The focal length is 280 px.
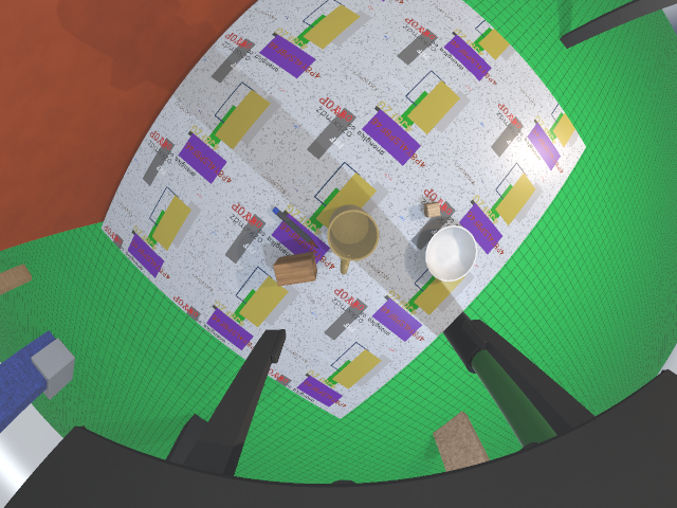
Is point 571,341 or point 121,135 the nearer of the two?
point 121,135

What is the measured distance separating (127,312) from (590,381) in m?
3.418

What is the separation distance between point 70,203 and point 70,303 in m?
1.573

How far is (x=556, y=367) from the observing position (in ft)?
4.512

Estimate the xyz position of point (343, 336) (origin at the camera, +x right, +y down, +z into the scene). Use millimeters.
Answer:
(10, 175, 571)

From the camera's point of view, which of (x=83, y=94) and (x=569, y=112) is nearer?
(x=83, y=94)

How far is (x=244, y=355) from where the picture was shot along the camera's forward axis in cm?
58.4

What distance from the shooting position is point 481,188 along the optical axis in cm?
49.7

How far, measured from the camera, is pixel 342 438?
1.449 m

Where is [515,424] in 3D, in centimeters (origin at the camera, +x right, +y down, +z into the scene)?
(30.7, 29.6, 34.6)

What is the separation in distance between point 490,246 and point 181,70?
0.767 meters

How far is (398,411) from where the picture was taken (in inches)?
54.84

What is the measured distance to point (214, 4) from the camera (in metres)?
0.343

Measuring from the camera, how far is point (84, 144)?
331 mm

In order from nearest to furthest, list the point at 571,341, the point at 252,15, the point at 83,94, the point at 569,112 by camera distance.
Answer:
the point at 83,94, the point at 252,15, the point at 569,112, the point at 571,341

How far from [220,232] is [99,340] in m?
1.671

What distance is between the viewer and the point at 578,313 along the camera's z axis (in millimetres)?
1274
